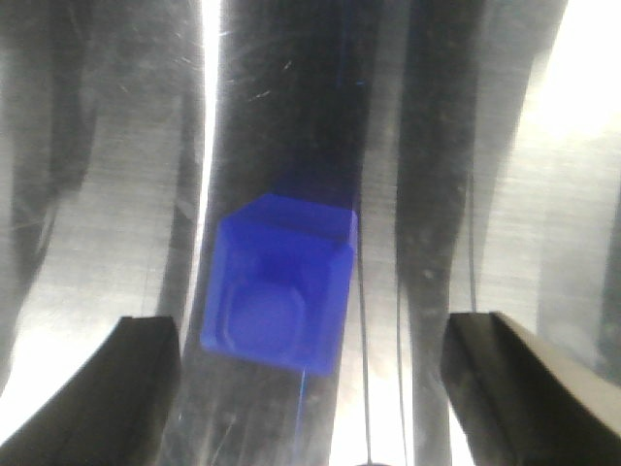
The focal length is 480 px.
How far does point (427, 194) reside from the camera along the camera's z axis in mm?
216

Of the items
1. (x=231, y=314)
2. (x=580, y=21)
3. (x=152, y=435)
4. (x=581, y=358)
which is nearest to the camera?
(x=152, y=435)

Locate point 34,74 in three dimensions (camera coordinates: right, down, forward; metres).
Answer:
(-0.129, -0.066, 0.223)

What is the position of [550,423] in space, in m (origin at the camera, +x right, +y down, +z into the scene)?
(0.036, 0.031, 0.074)

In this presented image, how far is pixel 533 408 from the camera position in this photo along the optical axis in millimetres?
79

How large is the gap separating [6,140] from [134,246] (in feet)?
0.254

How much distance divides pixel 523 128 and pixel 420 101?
0.149ft

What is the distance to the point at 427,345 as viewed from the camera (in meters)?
0.225

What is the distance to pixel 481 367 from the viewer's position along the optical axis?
0.295ft

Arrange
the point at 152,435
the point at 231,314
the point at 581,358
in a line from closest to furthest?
the point at 152,435
the point at 231,314
the point at 581,358

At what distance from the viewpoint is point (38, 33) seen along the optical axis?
0.722ft

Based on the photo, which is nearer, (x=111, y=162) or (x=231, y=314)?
(x=231, y=314)

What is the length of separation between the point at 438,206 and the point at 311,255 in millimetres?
90

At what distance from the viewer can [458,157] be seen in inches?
8.37

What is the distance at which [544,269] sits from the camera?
0.710 feet

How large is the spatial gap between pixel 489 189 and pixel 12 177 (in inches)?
8.73

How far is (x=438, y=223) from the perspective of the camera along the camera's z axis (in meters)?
0.217

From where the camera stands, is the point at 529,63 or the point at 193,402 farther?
the point at 193,402

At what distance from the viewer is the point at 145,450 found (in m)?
0.085

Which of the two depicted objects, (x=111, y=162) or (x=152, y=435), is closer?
(x=152, y=435)

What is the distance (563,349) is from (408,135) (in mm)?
121

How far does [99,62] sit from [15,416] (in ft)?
0.606

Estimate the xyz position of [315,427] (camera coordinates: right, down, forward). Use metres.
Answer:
(0.001, 0.102, 0.235)
